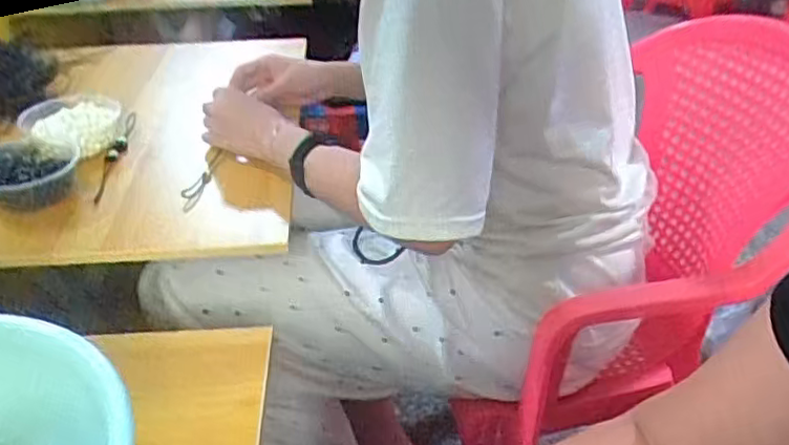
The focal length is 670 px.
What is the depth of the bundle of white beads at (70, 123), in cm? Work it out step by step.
Edges: (32, 136), (121, 108)
Real span ≈ 11.5 cm
Span in pixels = sqrt((121 - 32)^2 + (136 - 108)^2) = 93 px
Depth = focal length * real span / span in pixels = 670 * 11.5 / 93 = 82.8 cm
